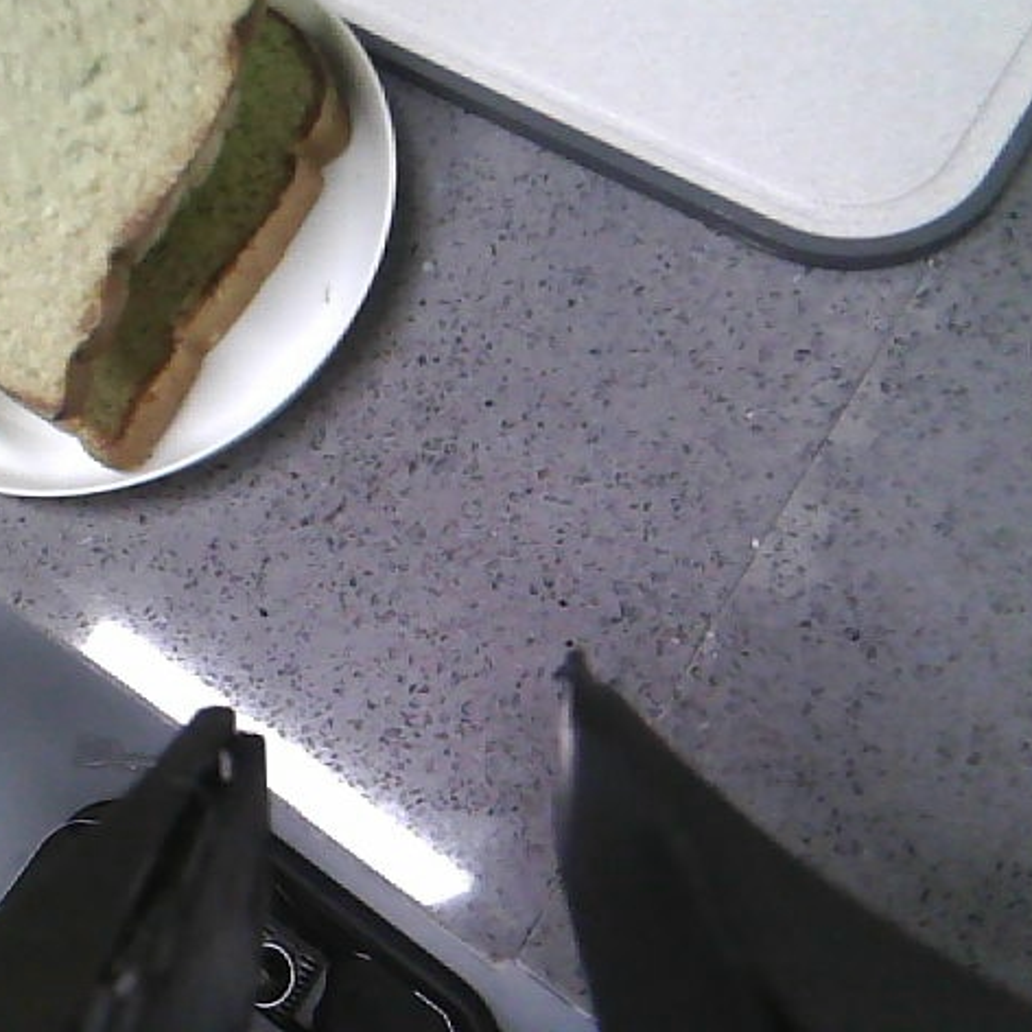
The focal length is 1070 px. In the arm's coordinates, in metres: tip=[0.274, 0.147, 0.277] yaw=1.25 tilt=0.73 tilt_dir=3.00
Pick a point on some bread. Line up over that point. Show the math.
Bread: at (232, 228)
Going straight down, the gripper lands at: (517, 839)
Error right in the image ≈ -0.069 m
Error up in the image ≈ 0.165 m
Image right, in the arm's axes = (cos(yaw), sin(yaw)) = (cos(1.25), sin(1.25)) = (0.315, 0.949)
Image up, in the arm's axes = (-sin(yaw), cos(yaw)) = (-0.949, 0.315)
Move = error right * image right + error up * image up = -0.069 * (0.315, 0.949) + 0.165 * (-0.949, 0.315) = (-0.178, -0.014) m
Goal = tip + move = (0.274, 0.147) + (-0.178, -0.014) = (0.096, 0.133) m
Distance to move = sqrt((-0.178)^2 + (-0.014)^2) = 0.179 m
Already lined up (within 0.02 m)? 0.179 >= 0.02, so no
